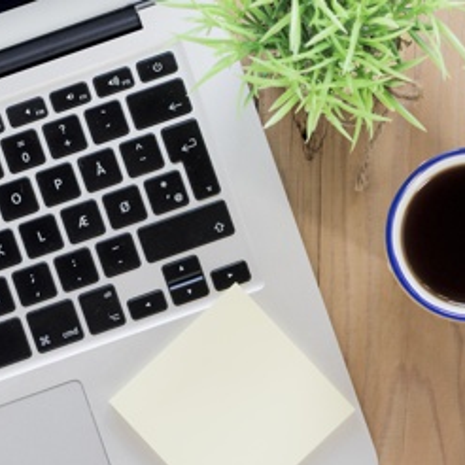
- What's the distance to the yellow sticky note from the camera position?
- 68.3 cm
- What's the distance to point column 93, row 125 from the camera position?
- 66.9 cm
- What's the distance to point column 118, row 154 from the camera position?
- 66.8 cm
- What's the distance to point column 65, row 216 from the camera position?
- 66.9 cm
